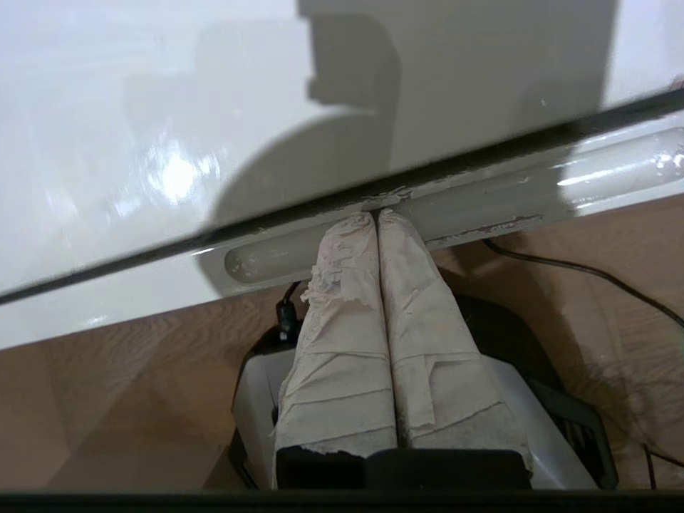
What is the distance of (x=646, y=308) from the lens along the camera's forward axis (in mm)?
744

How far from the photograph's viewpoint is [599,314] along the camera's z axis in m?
0.760

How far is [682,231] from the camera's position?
70.4 centimetres

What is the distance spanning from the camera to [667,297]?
0.733 m
